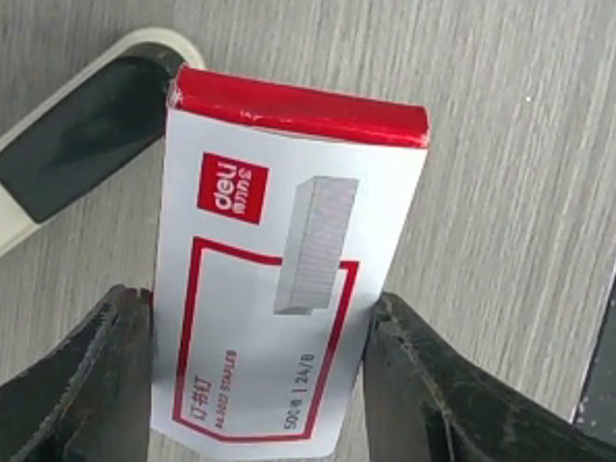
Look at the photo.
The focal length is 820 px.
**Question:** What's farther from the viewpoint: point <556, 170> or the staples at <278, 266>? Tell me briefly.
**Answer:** Probably point <556, 170>.

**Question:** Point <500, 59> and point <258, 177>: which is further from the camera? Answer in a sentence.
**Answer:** Point <500, 59> is further.

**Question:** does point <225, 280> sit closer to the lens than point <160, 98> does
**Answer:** yes

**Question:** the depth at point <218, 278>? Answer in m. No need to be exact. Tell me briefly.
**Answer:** Maybe 0.13 meters.

